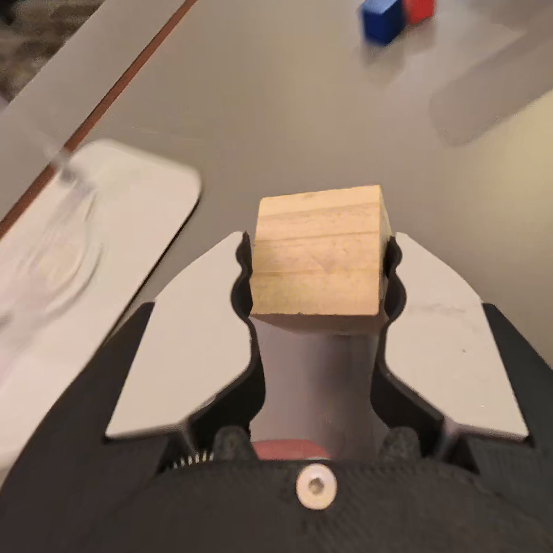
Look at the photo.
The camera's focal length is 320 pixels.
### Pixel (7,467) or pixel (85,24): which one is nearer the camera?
pixel (7,467)

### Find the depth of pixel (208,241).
0.241 metres

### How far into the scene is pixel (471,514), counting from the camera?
0.045 metres

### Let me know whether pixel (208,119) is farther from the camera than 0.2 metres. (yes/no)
yes

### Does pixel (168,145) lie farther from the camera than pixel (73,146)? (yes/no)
no

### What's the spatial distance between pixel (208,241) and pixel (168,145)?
0.119 metres

